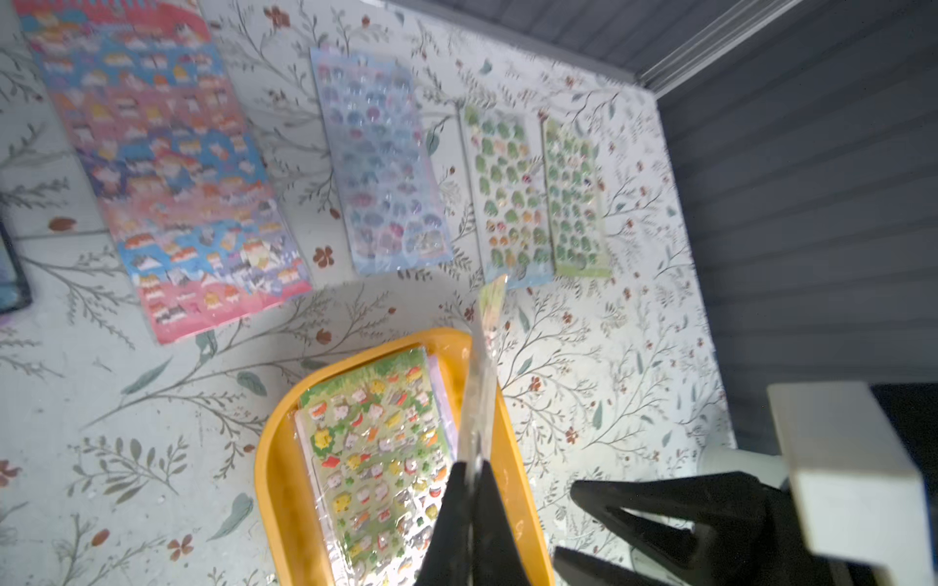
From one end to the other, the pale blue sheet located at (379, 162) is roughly twenty centimetres.
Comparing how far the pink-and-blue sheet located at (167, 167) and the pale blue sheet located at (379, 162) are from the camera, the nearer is the pink-and-blue sheet.
